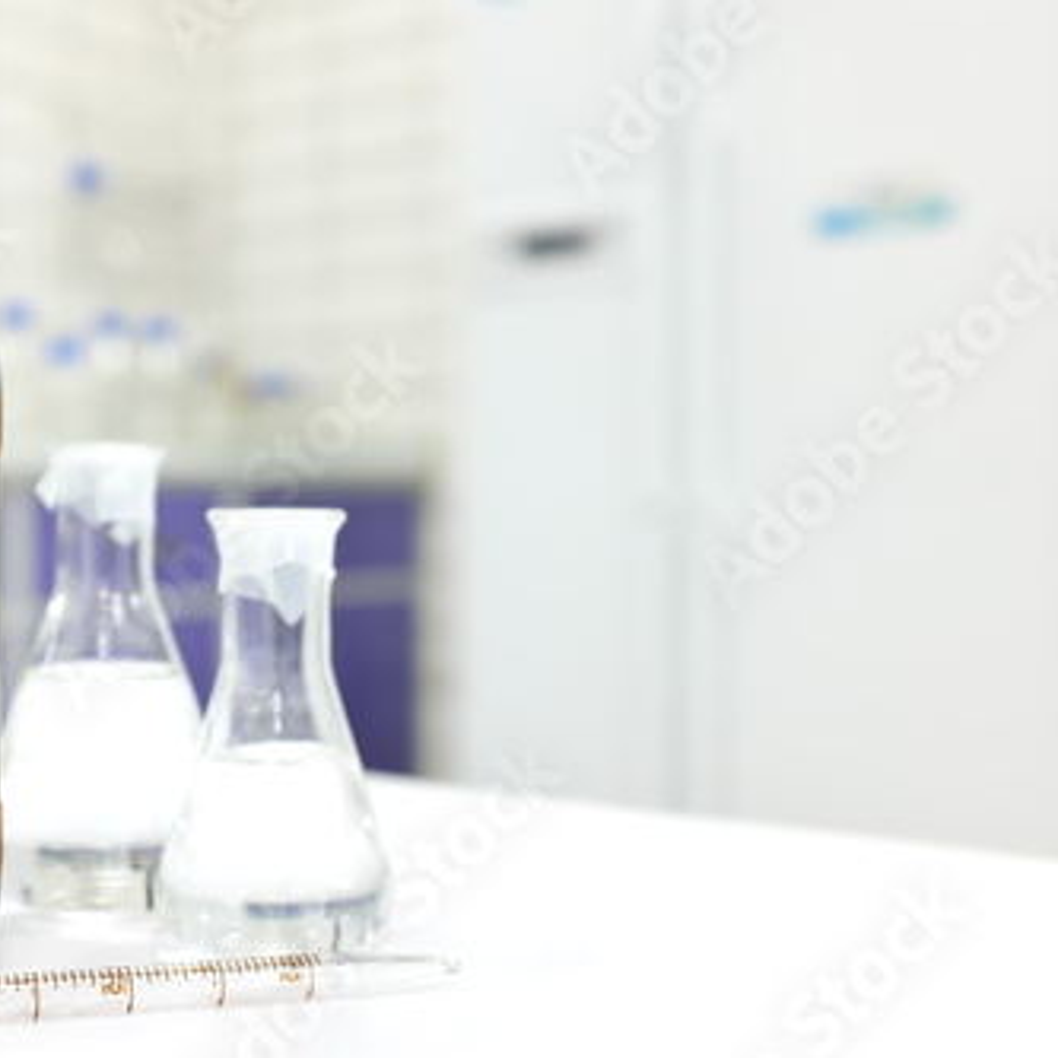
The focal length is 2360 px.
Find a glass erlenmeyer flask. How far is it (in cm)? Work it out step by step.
Position in the image: (96, 700)
Opposite edges: (84, 910), (112, 446)
Size in pixels = sqrt((112 - 84)^2 + (910 - 446)^2) = 465 px
Actual size: about 10.9 cm
Distance = focal length * actual size / size in pixels = 2360 * 10.9 / 465 = 55.3 cm
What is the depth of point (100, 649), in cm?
56.6
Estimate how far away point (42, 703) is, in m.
0.559
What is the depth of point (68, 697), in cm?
55.6
